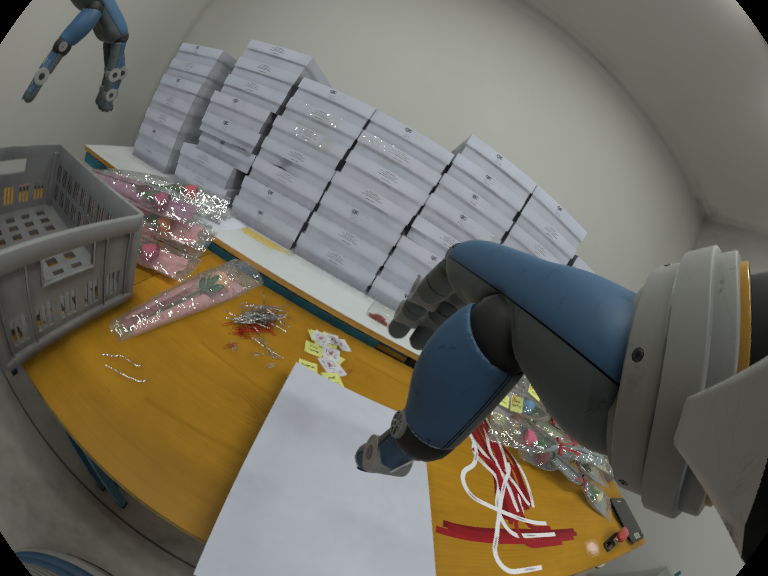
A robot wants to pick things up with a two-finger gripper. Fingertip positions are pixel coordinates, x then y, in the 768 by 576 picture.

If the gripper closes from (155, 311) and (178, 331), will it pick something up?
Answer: Yes

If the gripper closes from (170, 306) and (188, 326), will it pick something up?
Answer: Yes

